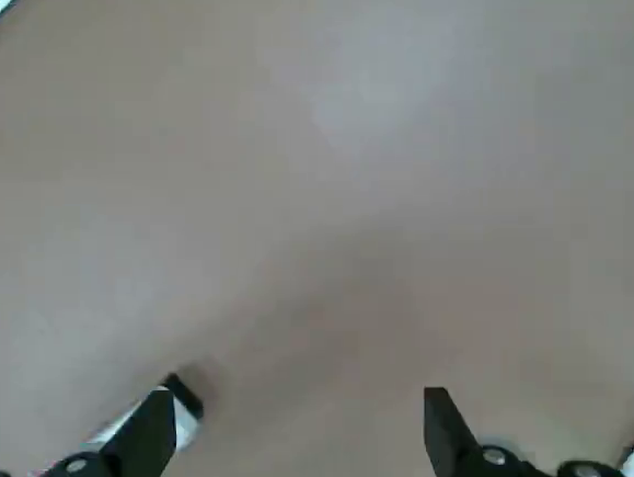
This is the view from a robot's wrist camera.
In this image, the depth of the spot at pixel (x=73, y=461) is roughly 0.098 metres.
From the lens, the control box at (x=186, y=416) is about 0.538 metres away.
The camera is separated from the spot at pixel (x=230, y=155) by 0.522 metres.
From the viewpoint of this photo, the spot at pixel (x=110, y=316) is 0.566 metres away.
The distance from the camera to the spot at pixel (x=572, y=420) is 0.556 metres.
